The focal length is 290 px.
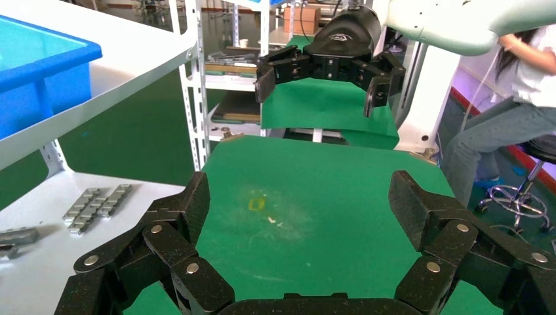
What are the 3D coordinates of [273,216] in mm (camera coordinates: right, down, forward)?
(-10, 110, 562)

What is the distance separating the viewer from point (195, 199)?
133 mm

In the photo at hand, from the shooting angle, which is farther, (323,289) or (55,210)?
(55,210)

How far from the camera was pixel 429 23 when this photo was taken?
499 mm

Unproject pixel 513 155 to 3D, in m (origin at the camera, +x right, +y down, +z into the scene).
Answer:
(2.004, -0.044, 2.408)

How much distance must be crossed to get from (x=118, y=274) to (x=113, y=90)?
0.325 metres

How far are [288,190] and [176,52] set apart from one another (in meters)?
0.355

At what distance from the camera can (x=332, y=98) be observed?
1297mm

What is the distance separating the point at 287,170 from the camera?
68.1 cm

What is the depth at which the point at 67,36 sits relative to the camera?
33.5cm

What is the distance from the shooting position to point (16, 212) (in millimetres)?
648

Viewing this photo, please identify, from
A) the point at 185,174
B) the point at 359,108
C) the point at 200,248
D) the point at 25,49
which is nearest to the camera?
the point at 25,49

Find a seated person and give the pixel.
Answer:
[518, 119]

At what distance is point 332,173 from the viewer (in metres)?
0.682

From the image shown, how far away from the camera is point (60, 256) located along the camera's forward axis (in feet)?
1.849

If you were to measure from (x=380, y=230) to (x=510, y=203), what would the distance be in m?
1.787

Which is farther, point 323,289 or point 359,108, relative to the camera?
point 359,108

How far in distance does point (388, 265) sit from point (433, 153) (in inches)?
58.18
